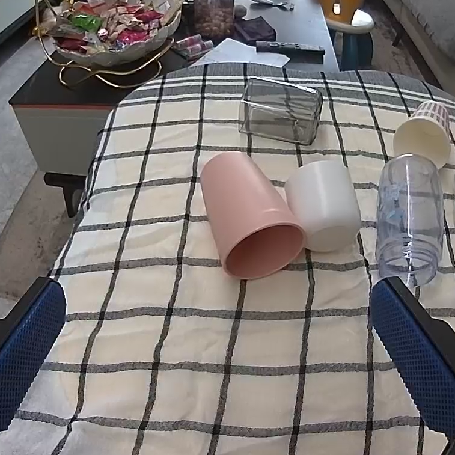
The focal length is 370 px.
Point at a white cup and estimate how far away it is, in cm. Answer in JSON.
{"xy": [324, 204], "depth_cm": 31.8}
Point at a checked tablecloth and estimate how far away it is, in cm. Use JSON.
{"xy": [222, 369], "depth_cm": 26.8}
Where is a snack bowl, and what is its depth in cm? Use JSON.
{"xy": [117, 32], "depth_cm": 68.3}
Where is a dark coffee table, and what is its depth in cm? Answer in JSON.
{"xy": [294, 8], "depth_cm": 101.6}
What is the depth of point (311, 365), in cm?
26.8
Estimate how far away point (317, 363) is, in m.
0.27
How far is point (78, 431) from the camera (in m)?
0.22
